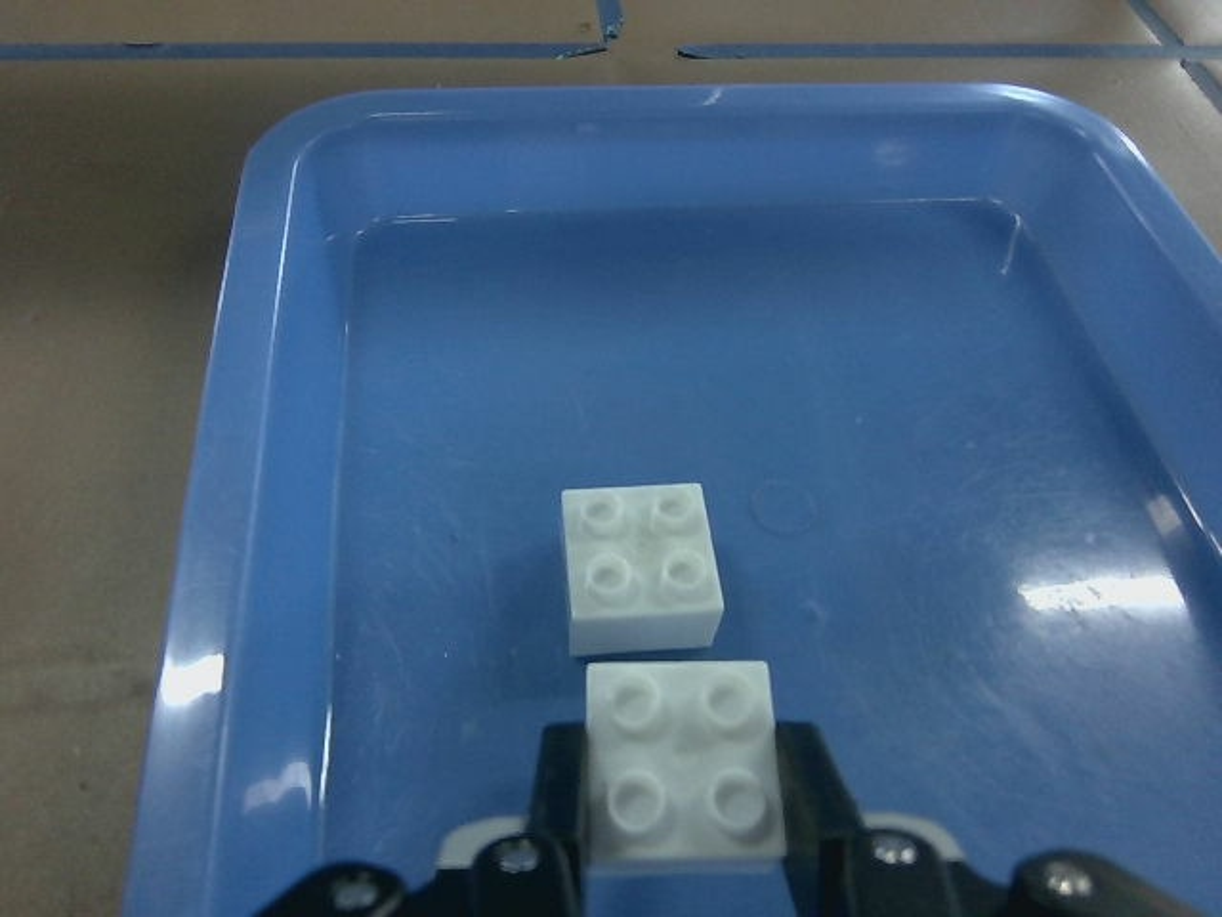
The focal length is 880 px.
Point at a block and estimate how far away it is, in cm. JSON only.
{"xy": [638, 543], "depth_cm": 19.1}
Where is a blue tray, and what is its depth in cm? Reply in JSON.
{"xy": [905, 316], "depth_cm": 26.6}
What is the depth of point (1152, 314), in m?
0.248
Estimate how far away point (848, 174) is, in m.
0.288
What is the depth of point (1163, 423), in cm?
24.1
